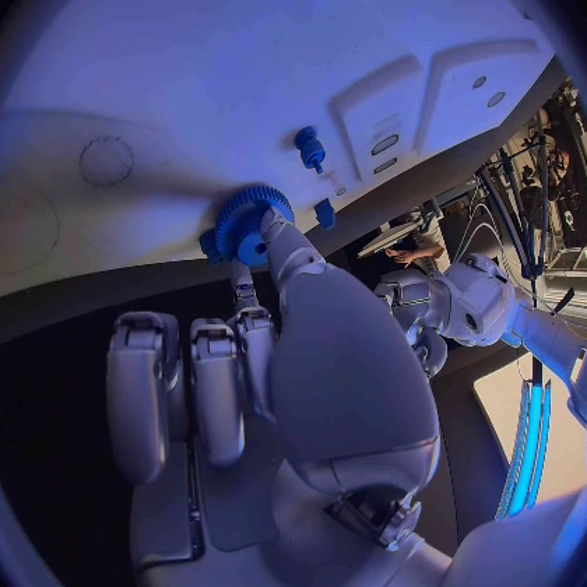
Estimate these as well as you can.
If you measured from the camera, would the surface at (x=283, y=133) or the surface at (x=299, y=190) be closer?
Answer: The surface at (x=283, y=133).
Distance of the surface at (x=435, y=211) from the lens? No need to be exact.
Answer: 1.04 m.
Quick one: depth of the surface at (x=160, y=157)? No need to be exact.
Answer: 0.06 m.
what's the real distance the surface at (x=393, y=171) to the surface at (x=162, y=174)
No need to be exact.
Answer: 0.22 m.
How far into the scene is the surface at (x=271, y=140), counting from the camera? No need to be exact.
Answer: 0.09 m.
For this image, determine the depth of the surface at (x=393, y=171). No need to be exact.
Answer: 0.18 m.
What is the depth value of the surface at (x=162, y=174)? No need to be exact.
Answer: 0.07 m.
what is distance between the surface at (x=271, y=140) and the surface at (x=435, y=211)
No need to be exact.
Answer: 1.42 m.
